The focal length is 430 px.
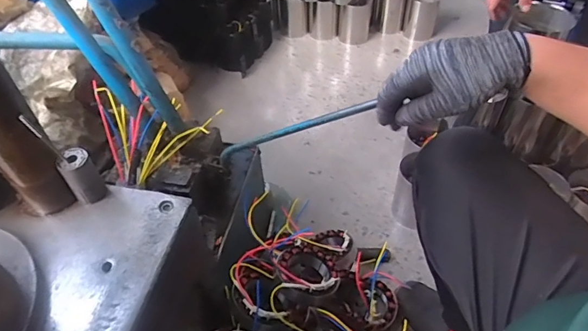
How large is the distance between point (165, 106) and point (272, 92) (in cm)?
82.6

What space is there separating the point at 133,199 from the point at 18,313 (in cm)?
18.3

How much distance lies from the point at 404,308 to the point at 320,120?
1.637 ft

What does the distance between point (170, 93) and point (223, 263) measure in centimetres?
60.8

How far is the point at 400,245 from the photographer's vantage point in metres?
1.023

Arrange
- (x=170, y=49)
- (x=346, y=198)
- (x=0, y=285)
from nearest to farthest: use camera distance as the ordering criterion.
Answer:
1. (x=0, y=285)
2. (x=346, y=198)
3. (x=170, y=49)

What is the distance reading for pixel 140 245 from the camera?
540 millimetres

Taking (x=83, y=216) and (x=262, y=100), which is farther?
(x=262, y=100)

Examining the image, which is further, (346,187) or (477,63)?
(346,187)

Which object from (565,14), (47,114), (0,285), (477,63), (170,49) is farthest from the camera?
(170,49)

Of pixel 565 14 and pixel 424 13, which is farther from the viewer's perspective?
pixel 424 13

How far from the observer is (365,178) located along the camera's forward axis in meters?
1.167

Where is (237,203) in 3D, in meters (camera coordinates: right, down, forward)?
(-0.107, 0.071, 0.818)

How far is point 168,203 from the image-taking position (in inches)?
22.99

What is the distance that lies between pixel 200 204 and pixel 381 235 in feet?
1.575

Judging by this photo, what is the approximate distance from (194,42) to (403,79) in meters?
1.158

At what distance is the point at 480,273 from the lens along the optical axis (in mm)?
525

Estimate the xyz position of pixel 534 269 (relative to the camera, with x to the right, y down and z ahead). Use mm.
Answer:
(290, 126, 511)

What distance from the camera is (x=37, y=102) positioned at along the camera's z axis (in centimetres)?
73.3

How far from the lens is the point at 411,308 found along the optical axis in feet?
2.860

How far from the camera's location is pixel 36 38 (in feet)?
2.148

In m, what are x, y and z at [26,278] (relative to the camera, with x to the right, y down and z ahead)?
(-0.300, 0.127, 0.494)

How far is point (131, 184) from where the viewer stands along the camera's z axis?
694mm
